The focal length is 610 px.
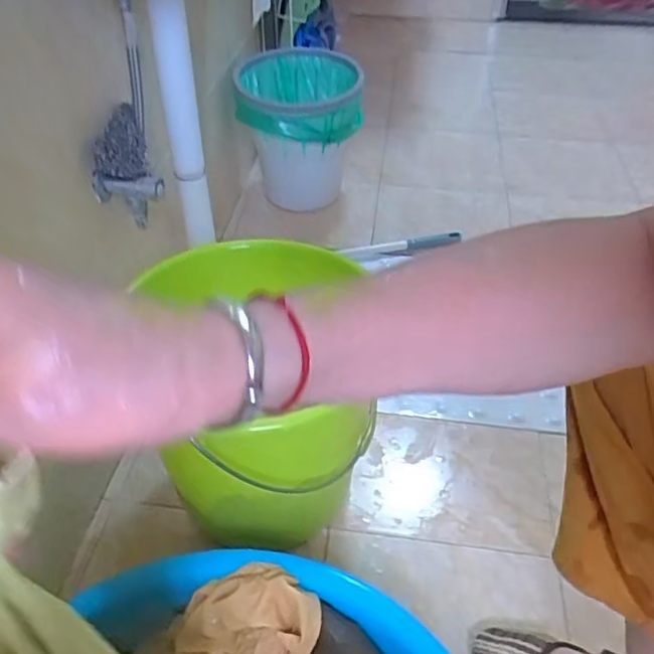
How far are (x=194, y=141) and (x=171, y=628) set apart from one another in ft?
2.140

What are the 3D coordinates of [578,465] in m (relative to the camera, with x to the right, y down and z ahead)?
(0.203, 0.112, 0.494)

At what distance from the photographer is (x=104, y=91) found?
0.763 metres

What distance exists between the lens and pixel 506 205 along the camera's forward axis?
55.75 inches

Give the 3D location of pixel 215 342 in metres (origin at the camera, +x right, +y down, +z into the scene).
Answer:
(-0.034, 0.005, 0.187)

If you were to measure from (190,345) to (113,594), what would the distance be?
508 millimetres

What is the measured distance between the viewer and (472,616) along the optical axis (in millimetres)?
726

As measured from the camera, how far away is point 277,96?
1.305 meters

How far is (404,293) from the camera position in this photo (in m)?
0.230

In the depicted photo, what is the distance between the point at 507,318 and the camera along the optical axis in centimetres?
24.5

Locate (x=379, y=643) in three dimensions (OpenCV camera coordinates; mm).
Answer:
(49, 292, 563)

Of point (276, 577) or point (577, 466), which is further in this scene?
point (276, 577)

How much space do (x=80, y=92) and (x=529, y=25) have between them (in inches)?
80.68

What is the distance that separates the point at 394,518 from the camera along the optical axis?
0.827 m

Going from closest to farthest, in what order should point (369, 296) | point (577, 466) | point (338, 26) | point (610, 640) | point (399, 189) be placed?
1. point (369, 296)
2. point (577, 466)
3. point (610, 640)
4. point (399, 189)
5. point (338, 26)

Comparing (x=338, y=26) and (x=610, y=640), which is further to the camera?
(x=338, y=26)

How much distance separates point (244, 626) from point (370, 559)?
0.850ft

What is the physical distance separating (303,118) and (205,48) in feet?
0.696

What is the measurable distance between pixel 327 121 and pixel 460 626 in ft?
2.951

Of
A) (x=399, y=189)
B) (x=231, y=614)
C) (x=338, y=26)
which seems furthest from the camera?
(x=338, y=26)

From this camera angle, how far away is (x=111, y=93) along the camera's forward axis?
2.543 ft

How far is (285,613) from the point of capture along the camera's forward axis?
570 mm
